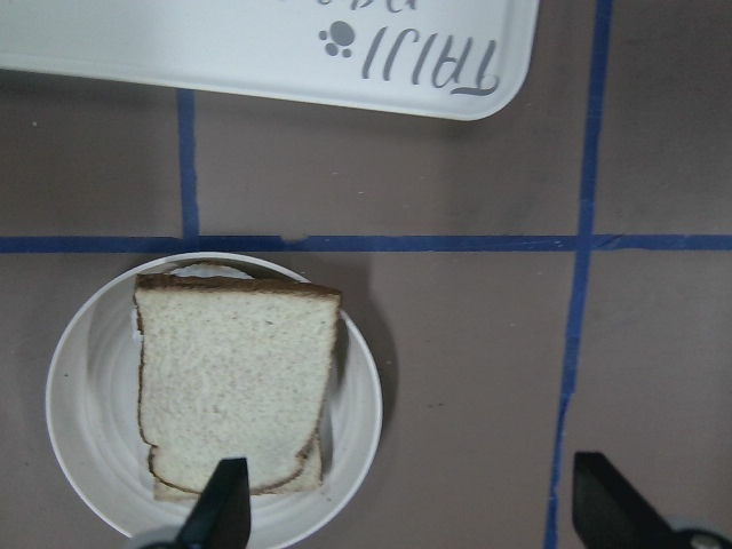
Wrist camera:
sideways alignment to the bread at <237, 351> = 8.7 cm left
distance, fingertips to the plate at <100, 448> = 26.1 cm
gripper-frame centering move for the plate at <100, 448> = 18.4 cm left / 6.9 cm down
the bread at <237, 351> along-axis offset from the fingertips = 14.0 cm
